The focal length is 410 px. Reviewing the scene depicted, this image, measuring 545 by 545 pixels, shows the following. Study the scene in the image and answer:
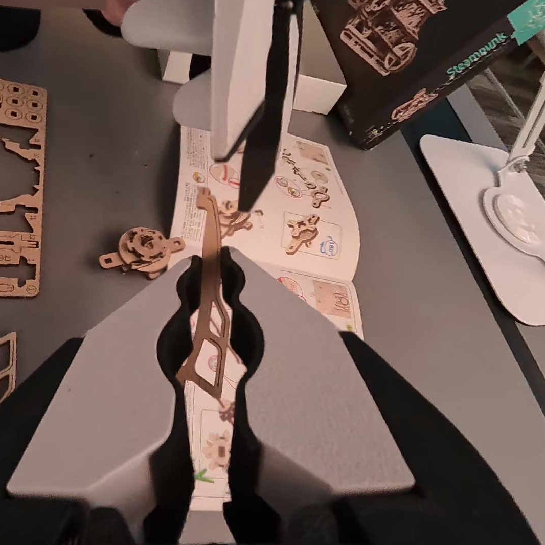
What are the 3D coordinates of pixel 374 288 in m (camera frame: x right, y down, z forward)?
(0.075, 0.014, 0.329)

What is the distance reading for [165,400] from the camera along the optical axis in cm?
7.6

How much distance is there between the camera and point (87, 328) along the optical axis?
8.22 inches

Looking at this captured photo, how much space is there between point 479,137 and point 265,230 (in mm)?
390

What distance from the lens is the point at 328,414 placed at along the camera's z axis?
0.253 feet

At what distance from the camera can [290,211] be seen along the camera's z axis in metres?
0.30

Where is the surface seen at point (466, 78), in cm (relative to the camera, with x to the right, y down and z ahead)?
(15.5, -15.8, 37.4)

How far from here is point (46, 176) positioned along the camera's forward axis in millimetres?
245

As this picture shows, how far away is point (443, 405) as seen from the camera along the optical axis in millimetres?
300

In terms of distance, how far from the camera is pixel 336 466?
68 millimetres

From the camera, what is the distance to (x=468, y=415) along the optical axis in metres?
0.30

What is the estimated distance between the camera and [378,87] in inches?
15.32

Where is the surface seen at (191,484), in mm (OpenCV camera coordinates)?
(-40, 105, 193)

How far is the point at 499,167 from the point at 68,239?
488 mm
